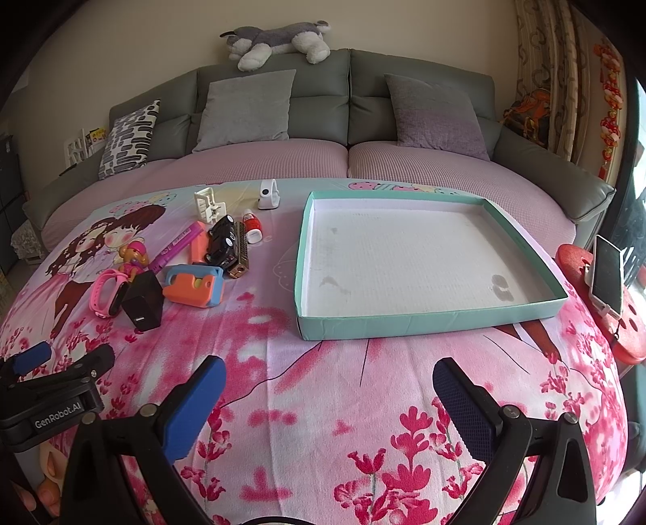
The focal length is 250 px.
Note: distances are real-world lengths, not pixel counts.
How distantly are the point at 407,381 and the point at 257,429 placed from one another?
4.42 inches

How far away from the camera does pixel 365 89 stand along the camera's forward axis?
0.859 meters

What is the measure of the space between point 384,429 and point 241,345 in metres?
0.127

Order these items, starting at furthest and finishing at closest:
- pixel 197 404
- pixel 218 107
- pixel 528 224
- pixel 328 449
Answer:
pixel 218 107 > pixel 528 224 > pixel 328 449 > pixel 197 404

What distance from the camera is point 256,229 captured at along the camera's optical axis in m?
0.302

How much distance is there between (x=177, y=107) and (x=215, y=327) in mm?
1353

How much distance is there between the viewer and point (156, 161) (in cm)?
91.1

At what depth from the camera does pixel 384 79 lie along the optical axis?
805 mm

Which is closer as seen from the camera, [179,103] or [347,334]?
[347,334]

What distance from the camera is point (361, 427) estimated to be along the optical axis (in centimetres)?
14.3

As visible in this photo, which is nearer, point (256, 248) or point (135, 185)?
point (256, 248)

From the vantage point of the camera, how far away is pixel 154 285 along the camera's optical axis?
0.211 meters

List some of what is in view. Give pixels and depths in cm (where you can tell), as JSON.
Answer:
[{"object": "grey sofa", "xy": [319, 109], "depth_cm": 87.4}, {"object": "phone", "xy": [608, 275]}, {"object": "white gadget", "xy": [269, 194], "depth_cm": 34.7}, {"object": "red-capped bottle", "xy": [252, 226], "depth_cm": 30.6}, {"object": "black USB charger", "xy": [143, 301], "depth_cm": 18.6}, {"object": "black toy car", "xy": [222, 240], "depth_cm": 24.1}]

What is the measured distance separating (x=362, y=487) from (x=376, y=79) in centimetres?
127.9

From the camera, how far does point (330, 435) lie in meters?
0.139

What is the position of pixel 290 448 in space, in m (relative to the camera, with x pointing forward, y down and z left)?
(0.131, 0.103, 0.023)

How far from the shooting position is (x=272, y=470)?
118 millimetres

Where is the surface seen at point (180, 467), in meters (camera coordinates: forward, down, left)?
(0.110, 0.122, 0.098)
